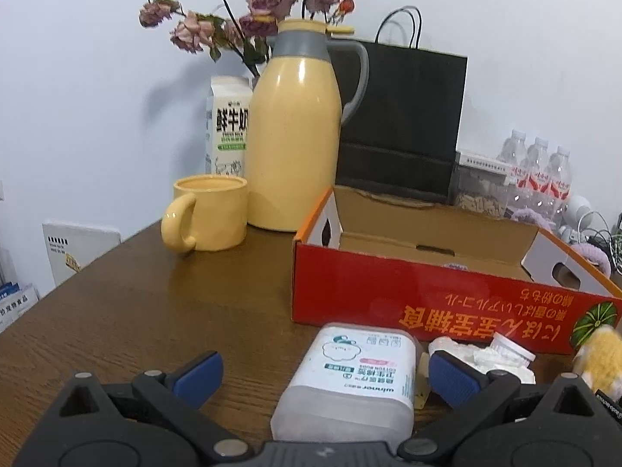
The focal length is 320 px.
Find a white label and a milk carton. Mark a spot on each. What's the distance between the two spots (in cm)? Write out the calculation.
White label: at (344, 360), depth ~ 16.4 cm
Milk carton: at (231, 92), depth ~ 46.2 cm
Offset across the image ~ 38.4 cm
Depth offset = 46.2 - 16.4 = 29.8 cm
Total distance = sqrt(offset across the image**2 + depth offset**2) = sqrt(38.4**2 + 29.8**2) = 48.6 cm
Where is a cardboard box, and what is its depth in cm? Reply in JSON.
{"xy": [372, 259], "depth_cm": 22.4}
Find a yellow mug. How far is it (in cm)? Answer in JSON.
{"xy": [207, 214], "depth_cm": 34.8}
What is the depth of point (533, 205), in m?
0.580
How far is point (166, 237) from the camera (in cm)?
30.5
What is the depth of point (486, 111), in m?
0.561
